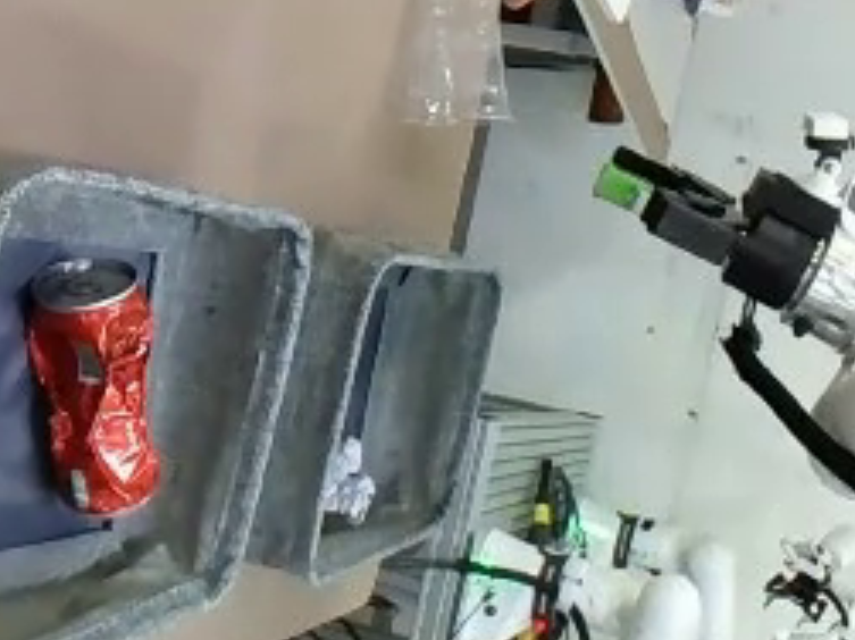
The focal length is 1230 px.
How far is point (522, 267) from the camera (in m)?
3.710
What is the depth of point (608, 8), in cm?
152.3
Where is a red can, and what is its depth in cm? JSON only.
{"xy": [90, 328], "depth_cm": 55.4}
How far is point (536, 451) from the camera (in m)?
2.382
